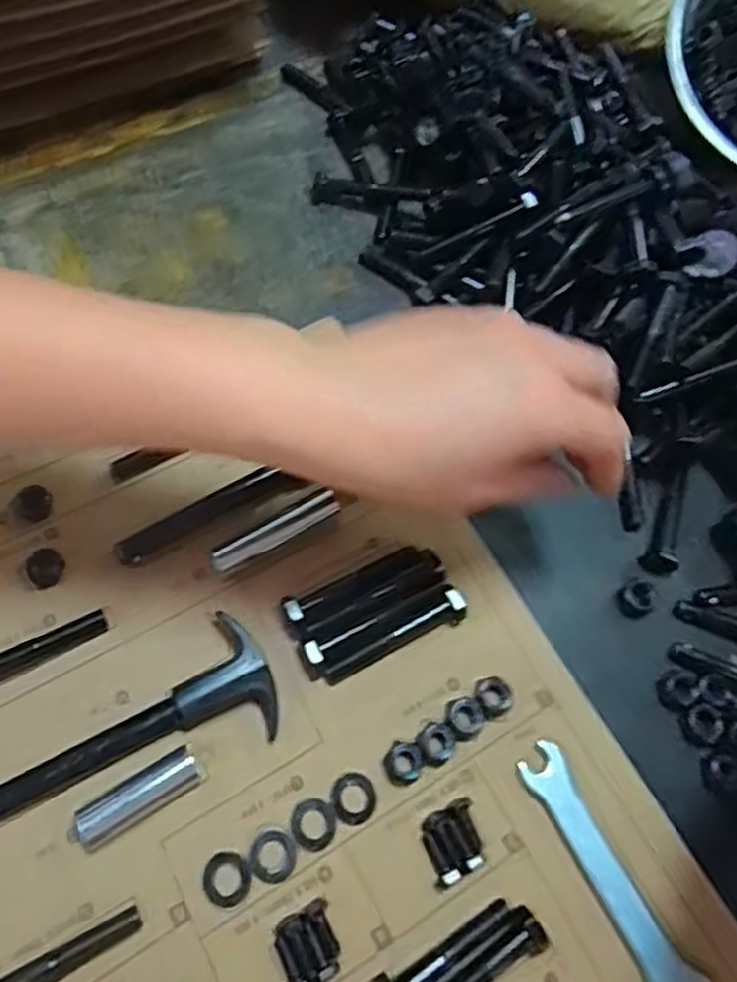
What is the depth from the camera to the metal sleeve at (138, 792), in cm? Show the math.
Edge pixels: (74, 838), (197, 760)
Actual size across the view ~ 6.0 cm
Size in pixels = sqrt((197 - 74)**2 + (838 - 760)**2) = 146 px
Focal length ~ 770 px
Distance from the camera = focal length * actual size / size in pixels = 770 * 6.0 / 146 = 31.6 cm
